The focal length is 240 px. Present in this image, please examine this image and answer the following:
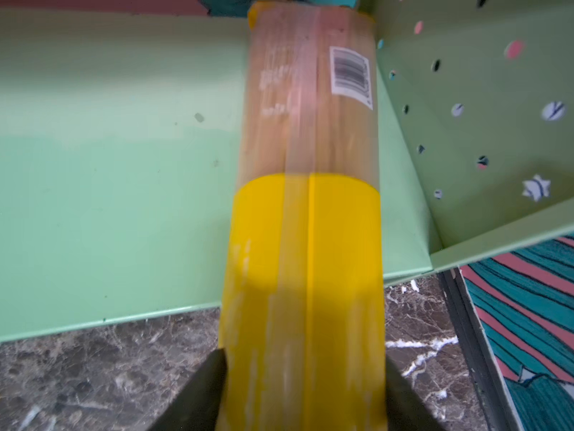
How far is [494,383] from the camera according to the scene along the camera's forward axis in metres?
0.269

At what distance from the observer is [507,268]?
262mm

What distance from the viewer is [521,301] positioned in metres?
0.250

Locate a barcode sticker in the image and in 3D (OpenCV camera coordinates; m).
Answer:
(350, 76), at (0.035, -0.071, 0.133)

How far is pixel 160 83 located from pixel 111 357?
0.693 ft

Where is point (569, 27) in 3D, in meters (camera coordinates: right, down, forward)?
(0.093, -0.058, 0.078)

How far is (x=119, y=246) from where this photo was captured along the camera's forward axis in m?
0.121

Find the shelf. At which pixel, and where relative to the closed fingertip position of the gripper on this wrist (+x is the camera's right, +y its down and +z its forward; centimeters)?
(84, 168), offset (-11.0, -7.7, 4.0)

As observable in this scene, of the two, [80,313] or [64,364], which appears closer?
[80,313]

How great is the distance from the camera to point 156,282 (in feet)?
0.385

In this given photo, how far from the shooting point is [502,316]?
0.888 ft

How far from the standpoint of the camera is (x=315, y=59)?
0.439ft

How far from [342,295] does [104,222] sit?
12.1 cm

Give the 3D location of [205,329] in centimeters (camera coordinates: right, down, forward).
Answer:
(-7.5, 9.9, 22.4)

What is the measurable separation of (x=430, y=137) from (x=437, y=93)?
0.073 feet

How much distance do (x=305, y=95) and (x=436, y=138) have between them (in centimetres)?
7.9

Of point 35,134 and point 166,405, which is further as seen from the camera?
point 166,405

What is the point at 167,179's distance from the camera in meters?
0.136

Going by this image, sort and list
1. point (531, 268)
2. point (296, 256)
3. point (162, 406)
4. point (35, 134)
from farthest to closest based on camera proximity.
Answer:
point (531, 268) > point (162, 406) > point (35, 134) > point (296, 256)
